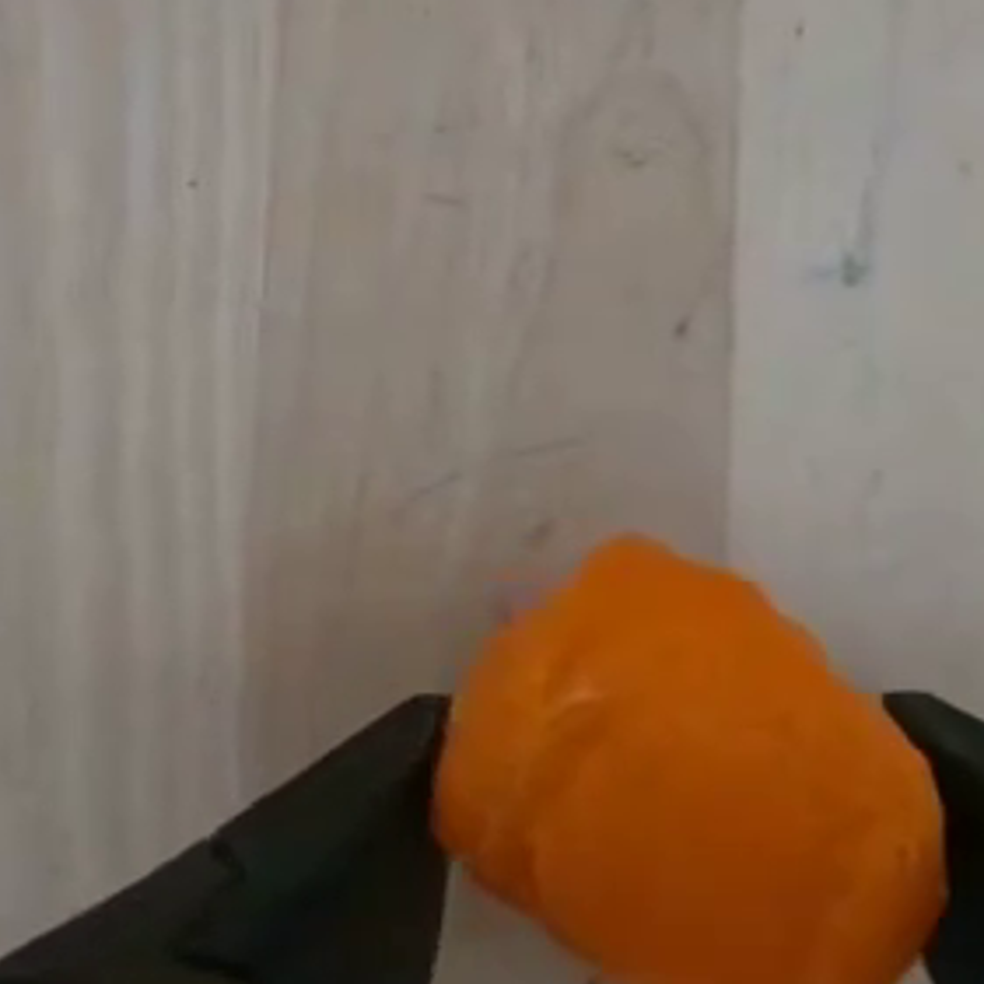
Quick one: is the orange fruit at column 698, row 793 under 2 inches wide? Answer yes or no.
yes
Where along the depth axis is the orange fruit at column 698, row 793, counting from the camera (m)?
0.080 metres
